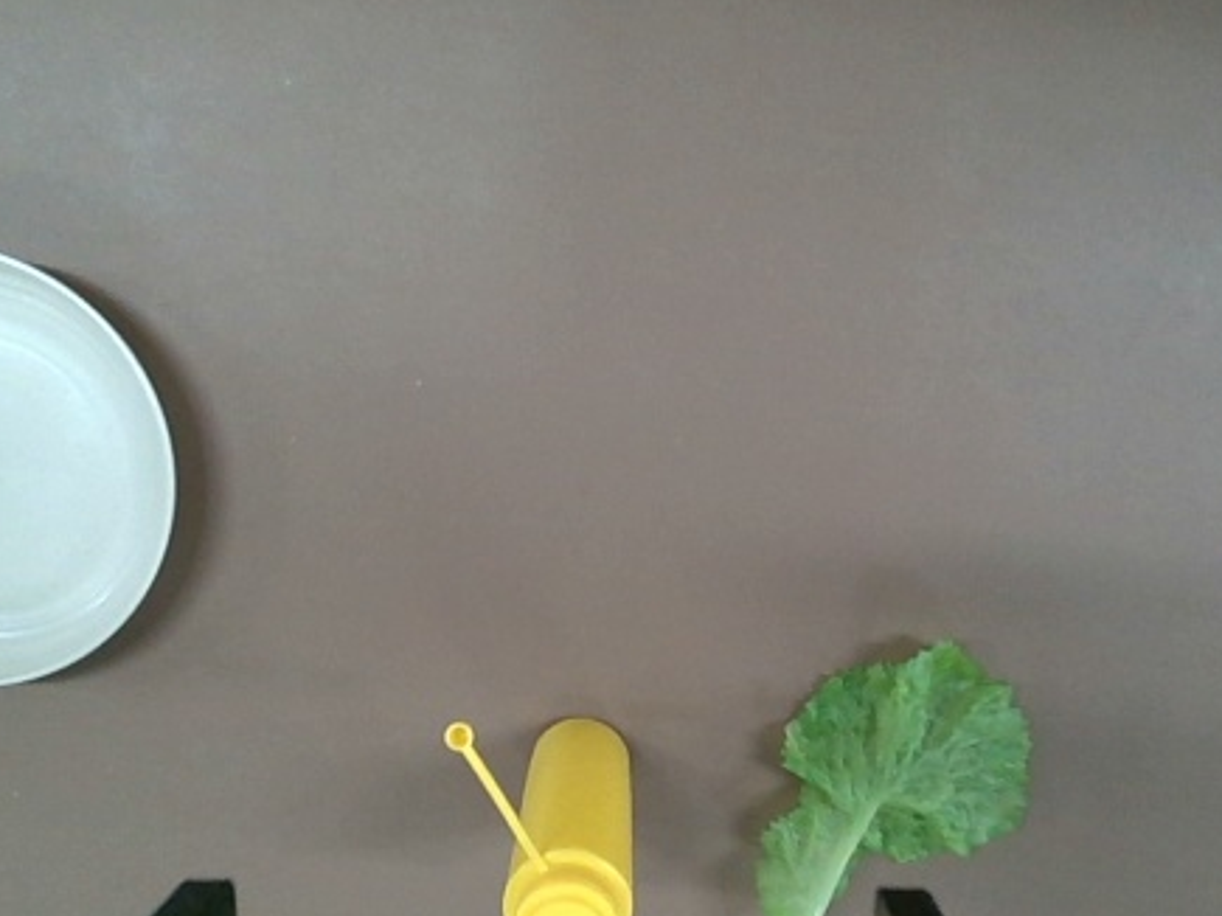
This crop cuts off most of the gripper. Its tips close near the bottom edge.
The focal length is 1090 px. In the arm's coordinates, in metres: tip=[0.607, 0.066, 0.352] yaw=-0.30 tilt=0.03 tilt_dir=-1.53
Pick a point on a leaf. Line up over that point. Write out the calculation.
Leaf: at (905, 751)
Spot straight below the gripper: (597, 535)
Offset right in the image ≈ 0.143 m
Offset up in the image ≈ -0.100 m
Image right, in the arm's axes = (cos(yaw), sin(yaw)) = (cos(-0.30), sin(-0.30)) = (0.955, -0.296)
Image up, in the arm's axes = (-sin(yaw), cos(yaw)) = (0.296, 0.955)
Move = offset right * image right + offset up * image up = 0.143 * (0.955, -0.296) + (-0.100) * (0.296, 0.955) = (0.107, -0.138) m
New position = tip + move = (0.607, 0.066) + (0.107, -0.138) = (0.714, -0.072) m
Length of the move = sqrt(0.107^2 + (-0.138)^2) = 0.175 m
Already lined up (within 0.02 m)? 0.175 >= 0.02, so no
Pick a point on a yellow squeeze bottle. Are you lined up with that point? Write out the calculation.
Yellow squeeze bottle: at (568, 889)
Spot straight below the gripper: (597, 535)
Offset right in the image ≈ -0.009 m
Offset up in the image ≈ -0.102 m
Image right, in the arm's axes = (cos(yaw), sin(yaw)) = (cos(-0.30), sin(-0.30)) = (0.955, -0.296)
Image up, in the arm's axes = (-sin(yaw), cos(yaw)) = (0.296, 0.955)
Move = offset right * image right + offset up * image up = -0.009 * (0.955, -0.296) + (-0.102) * (0.296, 0.955) = (-0.039, -0.095) m
New position = tip + move = (0.607, 0.066) + (-0.039, -0.095) = (0.568, -0.029) m
Length of the move = sqrt((-0.039)^2 + (-0.095)^2) = 0.103 m
Lined up (within 0.02 m)? 0.103 >= 0.02, so no
